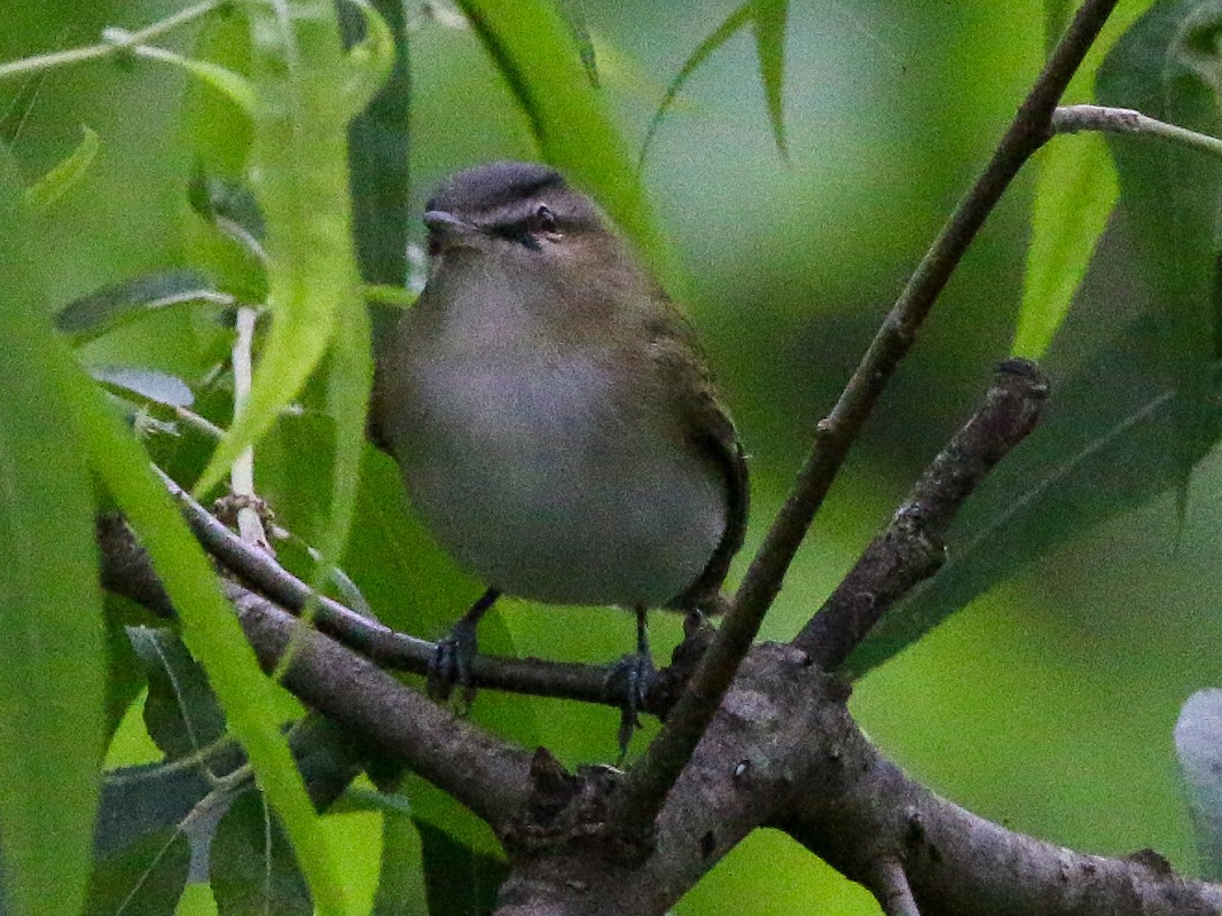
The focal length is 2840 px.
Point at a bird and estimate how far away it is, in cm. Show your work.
Position in the image: (557, 417)
Endpoints: (471, 170), (636, 722)
Span in pixels = √((636 - 471)² + (722 - 170)²) = 576 px
Real span ≈ 8.5 cm
Distance = focal length × real span / span in pixels = 2840 × 8.5 / 576 = 41.9 cm
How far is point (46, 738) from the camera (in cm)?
24.9
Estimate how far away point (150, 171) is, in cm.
39.8
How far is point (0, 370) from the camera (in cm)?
24.8
